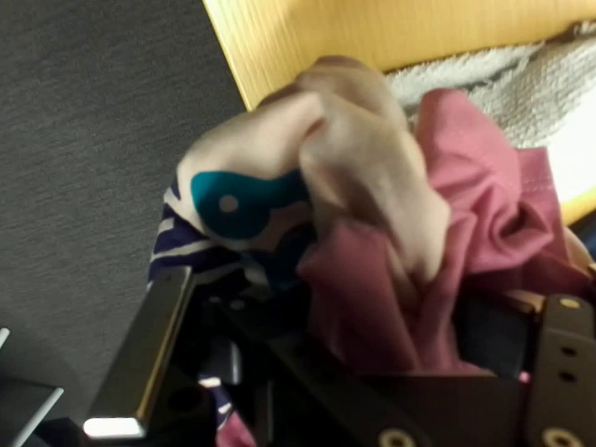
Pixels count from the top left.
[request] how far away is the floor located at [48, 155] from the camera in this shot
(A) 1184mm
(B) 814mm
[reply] A
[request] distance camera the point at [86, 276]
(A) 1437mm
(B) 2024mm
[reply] A
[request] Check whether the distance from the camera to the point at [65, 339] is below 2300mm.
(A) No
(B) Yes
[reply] B
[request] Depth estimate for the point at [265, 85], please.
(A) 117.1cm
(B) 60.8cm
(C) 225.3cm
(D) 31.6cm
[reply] D
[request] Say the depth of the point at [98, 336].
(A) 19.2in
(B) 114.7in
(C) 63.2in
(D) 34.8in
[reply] C
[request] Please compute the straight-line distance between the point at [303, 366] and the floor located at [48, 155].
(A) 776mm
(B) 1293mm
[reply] B
